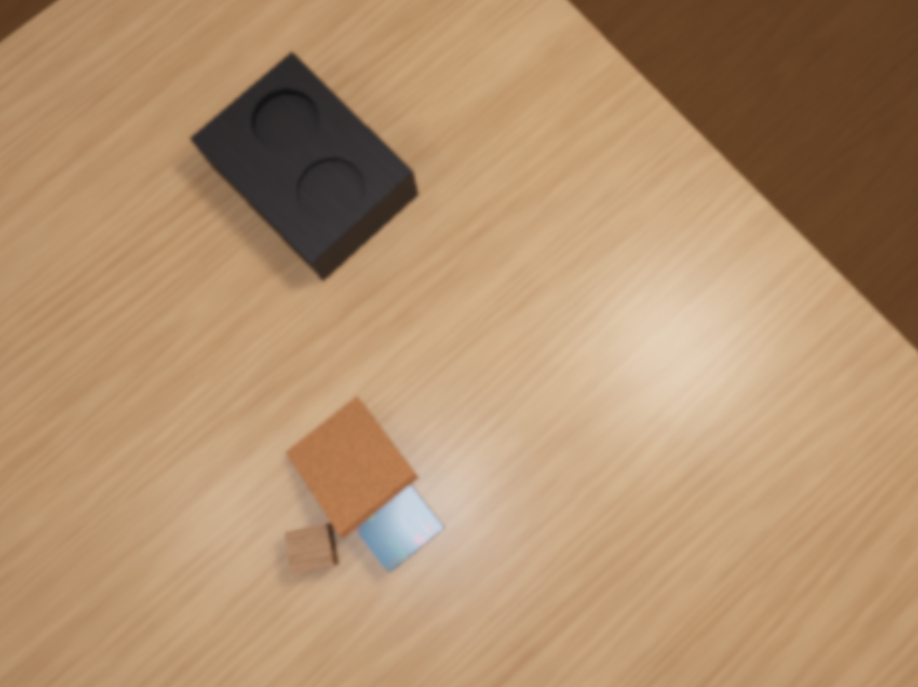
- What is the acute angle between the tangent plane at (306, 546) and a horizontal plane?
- 0°
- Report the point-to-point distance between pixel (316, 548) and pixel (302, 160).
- 29.1 cm
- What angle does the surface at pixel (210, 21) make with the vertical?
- 90°
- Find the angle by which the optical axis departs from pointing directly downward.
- 11°
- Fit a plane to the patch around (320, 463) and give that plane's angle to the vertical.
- 60°
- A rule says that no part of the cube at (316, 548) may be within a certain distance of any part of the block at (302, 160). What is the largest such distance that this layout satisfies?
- 19.0 cm
